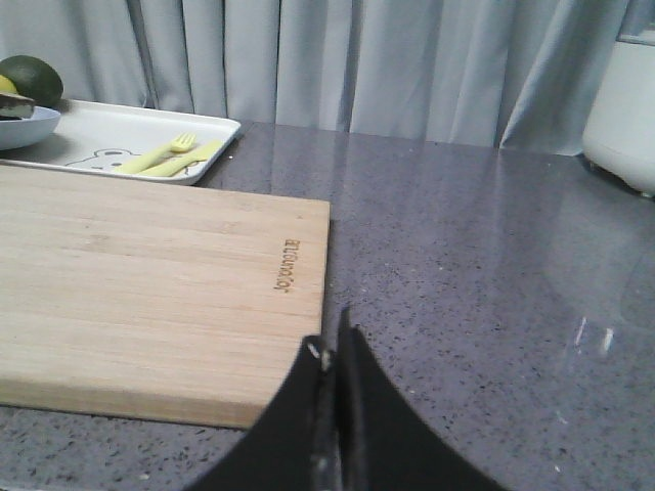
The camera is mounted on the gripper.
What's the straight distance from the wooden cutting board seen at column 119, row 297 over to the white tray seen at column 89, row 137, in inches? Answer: 14.7
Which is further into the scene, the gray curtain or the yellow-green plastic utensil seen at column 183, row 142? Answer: gray curtain
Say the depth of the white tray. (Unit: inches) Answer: 22.5
